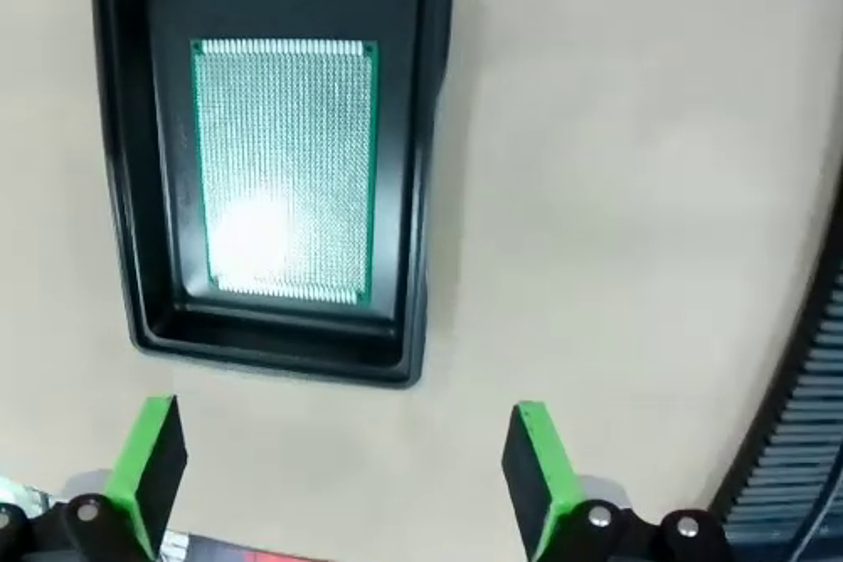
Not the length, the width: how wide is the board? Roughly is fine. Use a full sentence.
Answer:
The estimated width of the board is 8 centimeters.
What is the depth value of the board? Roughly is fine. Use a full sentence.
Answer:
The distance between the camera and the board comes out to 26 centimeters.
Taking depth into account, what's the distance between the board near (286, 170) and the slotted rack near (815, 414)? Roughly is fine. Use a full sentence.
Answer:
The slotted rack lies at a distance from the board of about 30 centimeters.
